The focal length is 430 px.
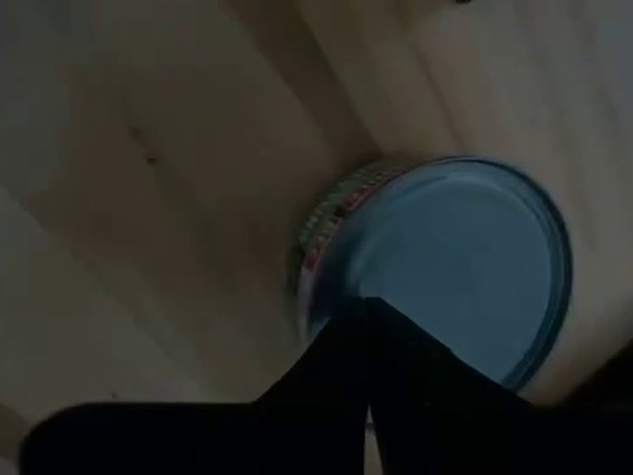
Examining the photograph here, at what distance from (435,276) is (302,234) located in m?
0.042

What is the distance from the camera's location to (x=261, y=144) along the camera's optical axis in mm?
124

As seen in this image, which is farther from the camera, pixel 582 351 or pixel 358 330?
pixel 582 351

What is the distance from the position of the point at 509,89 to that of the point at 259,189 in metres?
0.091

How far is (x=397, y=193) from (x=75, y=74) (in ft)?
0.287

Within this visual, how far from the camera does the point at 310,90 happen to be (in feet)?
0.409

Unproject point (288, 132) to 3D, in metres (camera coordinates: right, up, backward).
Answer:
(-0.008, 0.031, -0.126)

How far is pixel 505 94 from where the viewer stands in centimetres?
14.2

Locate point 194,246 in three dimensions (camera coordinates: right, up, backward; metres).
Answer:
(-0.035, -0.003, -0.125)

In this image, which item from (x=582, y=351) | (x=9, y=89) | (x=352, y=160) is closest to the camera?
(x=9, y=89)

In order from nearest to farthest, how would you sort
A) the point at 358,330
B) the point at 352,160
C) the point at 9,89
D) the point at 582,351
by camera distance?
the point at 358,330
the point at 9,89
the point at 352,160
the point at 582,351

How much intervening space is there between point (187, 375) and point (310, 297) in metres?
0.050

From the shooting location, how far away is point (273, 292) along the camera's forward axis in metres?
0.135

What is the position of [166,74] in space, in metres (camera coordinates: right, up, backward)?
(-0.039, 0.043, -0.113)

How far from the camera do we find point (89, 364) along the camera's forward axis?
12.4cm

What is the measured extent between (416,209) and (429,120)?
0.118 ft

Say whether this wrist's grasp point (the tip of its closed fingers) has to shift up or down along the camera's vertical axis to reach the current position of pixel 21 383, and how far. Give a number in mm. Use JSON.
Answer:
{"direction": "down", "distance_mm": 21}

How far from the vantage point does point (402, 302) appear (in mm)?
124

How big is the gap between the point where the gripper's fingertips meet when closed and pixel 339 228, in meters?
0.023

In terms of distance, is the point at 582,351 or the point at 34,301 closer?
the point at 34,301

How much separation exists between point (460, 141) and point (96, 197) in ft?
0.367

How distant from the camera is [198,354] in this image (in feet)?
0.436

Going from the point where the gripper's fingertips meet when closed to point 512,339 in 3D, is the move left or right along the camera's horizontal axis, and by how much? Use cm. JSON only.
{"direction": "right", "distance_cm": 5.2}

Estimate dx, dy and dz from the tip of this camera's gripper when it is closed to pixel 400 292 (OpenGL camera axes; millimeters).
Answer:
(11, 4, -14)

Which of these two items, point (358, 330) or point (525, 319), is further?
point (525, 319)

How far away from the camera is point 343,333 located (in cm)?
8.0

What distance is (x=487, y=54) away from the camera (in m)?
0.137
